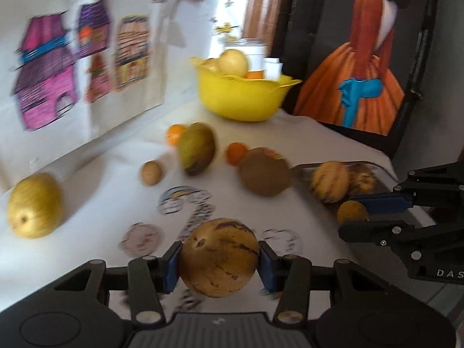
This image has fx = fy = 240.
Question: Determine whether the yellow bowl or the yellow pear is closer to the camera.
Answer: the yellow pear

Question: From the camera, how far is the green-brown mango? Answer in mm.
Answer: 276 mm

Question: How far back from the lens is the small brown fruit at <152, 172>? Answer in mm.
Answer: 256 mm

Question: I need the width of the green-brown mango. Answer in mm.
Answer: 47 mm

Question: distance from the yellow bowl at <242, 99> to the yellow pear at <34, 203>? Answer in mm.
Answer: 355 mm

Question: Tell me the width of the small brown fruit at <152, 172> in the real world. Answer in mm.
Answer: 30 mm

Question: Find which of the round striped yellow-brown fruit at <219, 257> and the brown kiwi lies farther from the camera.
Answer: the brown kiwi

